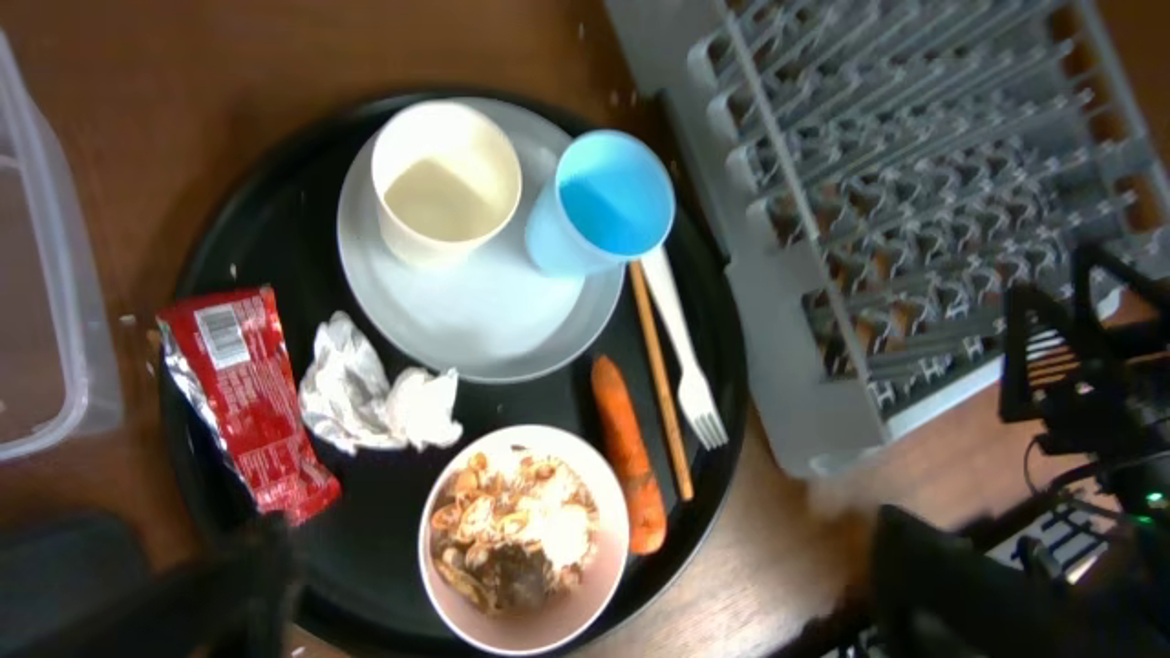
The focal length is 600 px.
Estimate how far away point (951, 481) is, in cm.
53.1
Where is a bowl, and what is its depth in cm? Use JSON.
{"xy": [582, 604], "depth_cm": 33.9}
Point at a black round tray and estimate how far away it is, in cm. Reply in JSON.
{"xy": [269, 240], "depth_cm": 34.5}
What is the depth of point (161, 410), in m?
0.299
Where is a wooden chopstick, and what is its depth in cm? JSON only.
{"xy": [664, 392], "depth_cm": 42.0}
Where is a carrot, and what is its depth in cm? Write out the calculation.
Pixel: (627, 456)
Edges: (603, 356), (653, 551)
Size in pixels = sqrt((653 - 603)**2 + (551 - 356)**2) = 201 px
Real size ~ 12.7 cm
Depth = focal length * real size / size in pixels = 600 * 12.7 / 201 = 37.9 cm
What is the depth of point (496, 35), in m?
0.437
